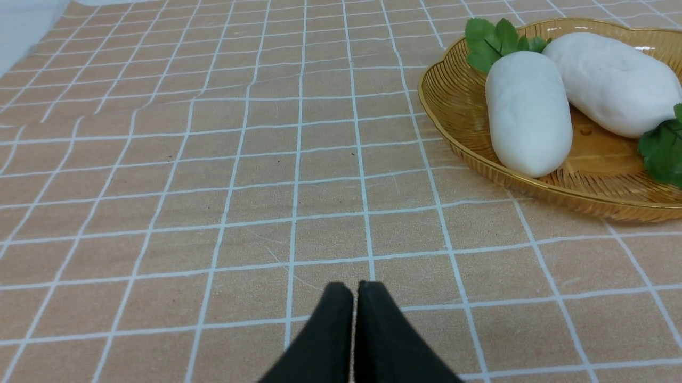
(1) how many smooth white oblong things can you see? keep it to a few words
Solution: two of them
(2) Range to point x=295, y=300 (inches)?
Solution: About 11 inches.
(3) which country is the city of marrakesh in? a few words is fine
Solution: it's in morocco
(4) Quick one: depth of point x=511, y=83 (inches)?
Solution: About 13 inches.
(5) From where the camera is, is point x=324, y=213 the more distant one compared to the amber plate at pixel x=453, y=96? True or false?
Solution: False.
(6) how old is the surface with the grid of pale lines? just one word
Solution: unknown
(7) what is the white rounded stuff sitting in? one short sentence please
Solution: it's sitting in a shiny amber dish.
